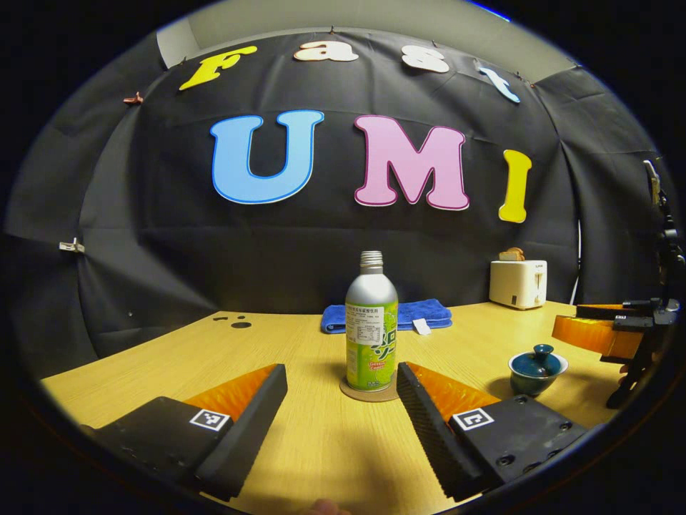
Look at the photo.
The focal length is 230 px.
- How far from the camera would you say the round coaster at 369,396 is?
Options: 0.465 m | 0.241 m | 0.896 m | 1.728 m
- 0.241 m
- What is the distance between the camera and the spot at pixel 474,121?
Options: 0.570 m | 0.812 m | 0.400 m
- 0.570 m
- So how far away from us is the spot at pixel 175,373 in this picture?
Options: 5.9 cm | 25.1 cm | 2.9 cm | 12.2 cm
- 25.1 cm
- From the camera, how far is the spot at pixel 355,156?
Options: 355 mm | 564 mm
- 564 mm
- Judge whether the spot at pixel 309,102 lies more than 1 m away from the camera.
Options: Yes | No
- No
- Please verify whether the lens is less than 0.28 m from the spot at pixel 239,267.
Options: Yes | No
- No
